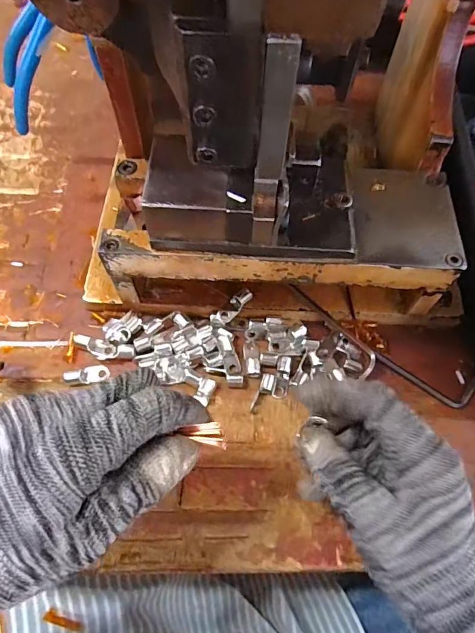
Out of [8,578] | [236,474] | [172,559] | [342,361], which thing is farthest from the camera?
[342,361]

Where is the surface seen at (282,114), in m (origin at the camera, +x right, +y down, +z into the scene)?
(0.019, -0.087, 0.182)

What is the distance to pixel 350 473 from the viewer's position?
0.673 feet

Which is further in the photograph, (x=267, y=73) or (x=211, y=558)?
(x=211, y=558)

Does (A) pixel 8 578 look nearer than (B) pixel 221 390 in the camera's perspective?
Yes

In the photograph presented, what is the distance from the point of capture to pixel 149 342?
327 mm

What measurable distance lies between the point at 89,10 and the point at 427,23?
263 mm

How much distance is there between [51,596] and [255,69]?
407 millimetres

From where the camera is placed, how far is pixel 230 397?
0.32 meters

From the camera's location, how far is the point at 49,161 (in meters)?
0.42

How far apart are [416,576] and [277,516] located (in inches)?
4.37

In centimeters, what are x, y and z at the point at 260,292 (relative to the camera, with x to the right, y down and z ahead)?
(1.8, -2.0, 34.2)

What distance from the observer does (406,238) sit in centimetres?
28.2

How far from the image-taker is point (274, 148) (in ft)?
0.65

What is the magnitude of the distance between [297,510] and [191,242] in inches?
7.53

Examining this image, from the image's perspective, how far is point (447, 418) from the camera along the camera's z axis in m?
0.31

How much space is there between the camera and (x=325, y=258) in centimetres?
27.3

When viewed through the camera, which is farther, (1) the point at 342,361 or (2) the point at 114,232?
(1) the point at 342,361

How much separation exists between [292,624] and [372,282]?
0.34 m

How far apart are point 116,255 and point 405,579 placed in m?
0.24

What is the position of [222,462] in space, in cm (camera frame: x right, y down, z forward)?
(-1.1, 10.4, 29.4)

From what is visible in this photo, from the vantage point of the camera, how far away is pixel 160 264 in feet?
0.93

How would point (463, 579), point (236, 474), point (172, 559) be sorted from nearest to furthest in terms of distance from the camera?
point (463, 579) < point (172, 559) < point (236, 474)
